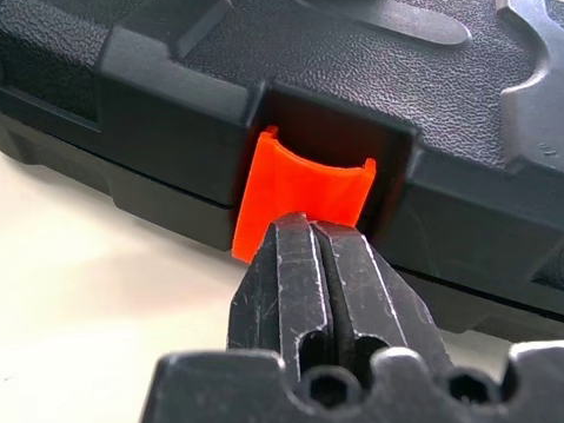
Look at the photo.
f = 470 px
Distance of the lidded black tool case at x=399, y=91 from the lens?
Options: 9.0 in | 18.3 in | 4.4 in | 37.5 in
4.4 in

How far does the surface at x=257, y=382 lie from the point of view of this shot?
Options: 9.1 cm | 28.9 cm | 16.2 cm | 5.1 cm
5.1 cm

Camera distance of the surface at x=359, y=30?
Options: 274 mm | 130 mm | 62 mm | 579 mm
130 mm

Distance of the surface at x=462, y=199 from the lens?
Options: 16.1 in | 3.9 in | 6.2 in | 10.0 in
3.9 in

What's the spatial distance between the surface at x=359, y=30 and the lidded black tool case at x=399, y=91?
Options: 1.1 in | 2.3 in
1.1 in

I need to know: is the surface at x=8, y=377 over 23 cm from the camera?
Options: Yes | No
No

